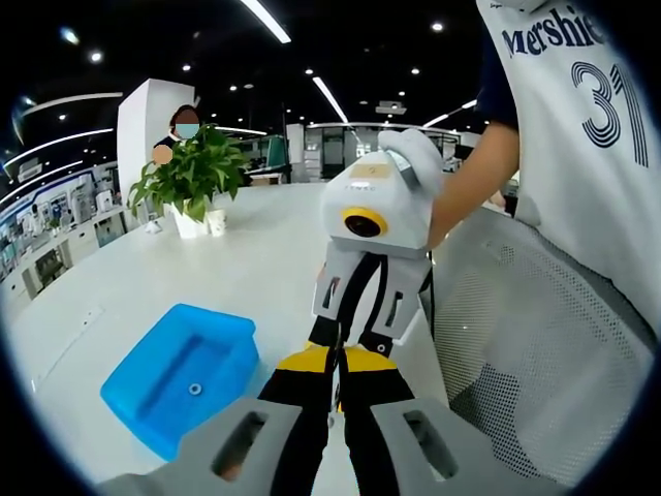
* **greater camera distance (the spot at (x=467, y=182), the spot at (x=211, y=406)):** The spot at (x=467, y=182)
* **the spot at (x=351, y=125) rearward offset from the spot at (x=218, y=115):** 37 in
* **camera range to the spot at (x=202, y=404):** 4 in
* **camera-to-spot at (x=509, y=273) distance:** 8 in
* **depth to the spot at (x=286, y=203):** 39 in
